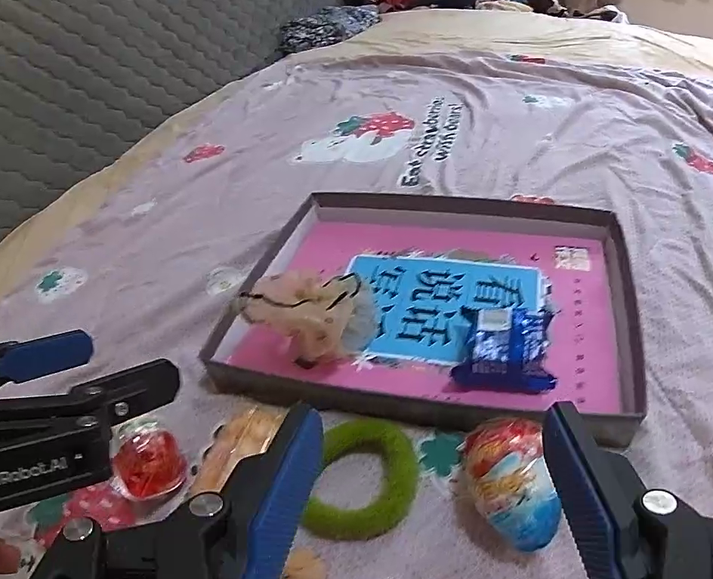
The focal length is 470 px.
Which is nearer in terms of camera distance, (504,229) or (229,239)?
(504,229)

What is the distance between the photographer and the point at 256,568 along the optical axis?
69mm

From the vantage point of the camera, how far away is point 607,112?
1.901 feet

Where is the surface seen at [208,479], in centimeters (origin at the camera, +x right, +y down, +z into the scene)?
(-9.3, 11.2, 25.4)

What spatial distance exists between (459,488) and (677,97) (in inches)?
29.49

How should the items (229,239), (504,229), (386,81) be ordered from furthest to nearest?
(386,81)
(229,239)
(504,229)

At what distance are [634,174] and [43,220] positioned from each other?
0.847 metres

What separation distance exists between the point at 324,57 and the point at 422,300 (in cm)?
88.4

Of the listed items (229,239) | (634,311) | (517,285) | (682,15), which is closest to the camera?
(634,311)

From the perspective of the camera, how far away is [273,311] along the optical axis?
0.978 ft

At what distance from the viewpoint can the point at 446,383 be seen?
0.303 meters

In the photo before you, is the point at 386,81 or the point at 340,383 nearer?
the point at 340,383

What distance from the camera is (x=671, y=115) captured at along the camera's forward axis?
1.810 ft

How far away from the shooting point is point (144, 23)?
0.822 metres

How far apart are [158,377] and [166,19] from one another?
3.359 feet

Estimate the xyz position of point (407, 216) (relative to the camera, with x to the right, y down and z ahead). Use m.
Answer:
(0.049, -0.071, 0.448)

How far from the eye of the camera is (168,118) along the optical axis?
92.9 centimetres

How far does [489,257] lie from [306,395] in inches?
8.03

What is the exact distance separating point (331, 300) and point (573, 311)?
0.605 feet

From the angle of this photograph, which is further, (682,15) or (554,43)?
(682,15)

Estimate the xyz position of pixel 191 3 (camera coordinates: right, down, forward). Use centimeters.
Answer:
(-43.4, -68.7, 92.9)

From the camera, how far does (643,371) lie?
24.4 cm

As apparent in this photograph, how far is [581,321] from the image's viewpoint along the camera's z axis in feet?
1.050
